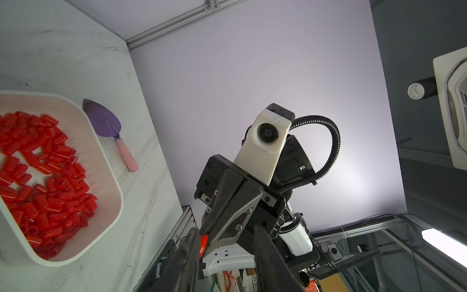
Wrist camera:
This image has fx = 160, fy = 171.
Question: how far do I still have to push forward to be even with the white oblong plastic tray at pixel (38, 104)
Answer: It's 21.6 cm.

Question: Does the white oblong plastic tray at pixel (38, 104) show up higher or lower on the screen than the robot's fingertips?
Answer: The white oblong plastic tray at pixel (38, 104) is higher in the frame.

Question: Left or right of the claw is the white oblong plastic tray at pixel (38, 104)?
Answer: left

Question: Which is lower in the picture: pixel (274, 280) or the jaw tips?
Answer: In the picture, pixel (274, 280) appears lower than the jaw tips.

